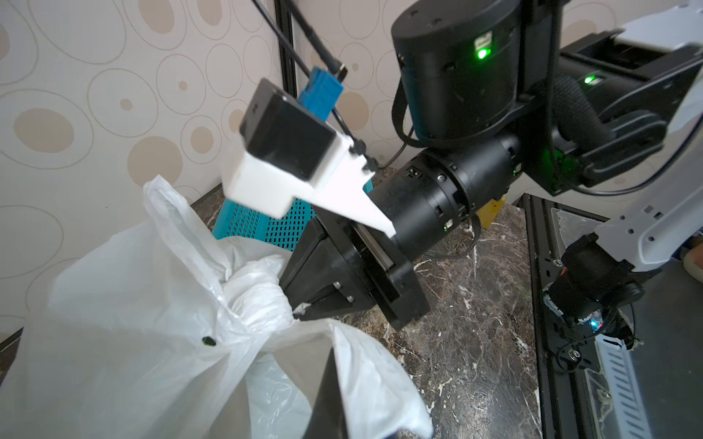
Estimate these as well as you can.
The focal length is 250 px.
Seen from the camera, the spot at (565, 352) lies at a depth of 0.38 m.
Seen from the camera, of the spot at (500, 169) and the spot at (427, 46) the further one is the spot at (500, 169).
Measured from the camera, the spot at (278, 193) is 0.10 m away.
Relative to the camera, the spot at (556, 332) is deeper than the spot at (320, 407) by 0.34 m.
